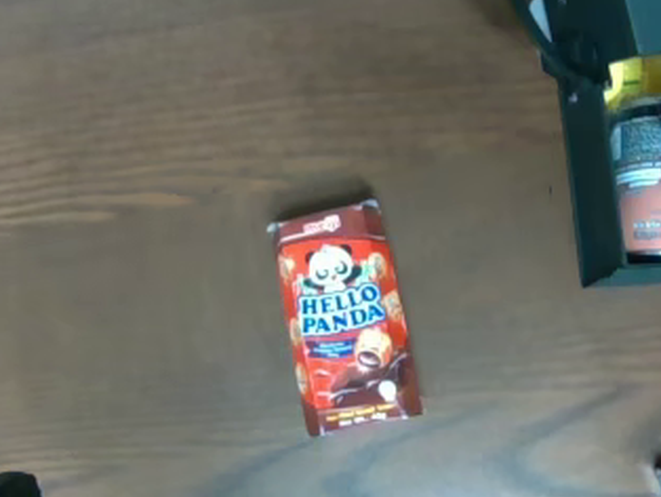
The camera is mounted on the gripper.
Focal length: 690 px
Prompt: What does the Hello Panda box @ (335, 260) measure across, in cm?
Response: 7.5

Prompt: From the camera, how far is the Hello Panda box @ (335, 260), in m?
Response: 0.449

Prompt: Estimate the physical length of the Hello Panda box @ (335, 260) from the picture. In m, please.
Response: 0.140

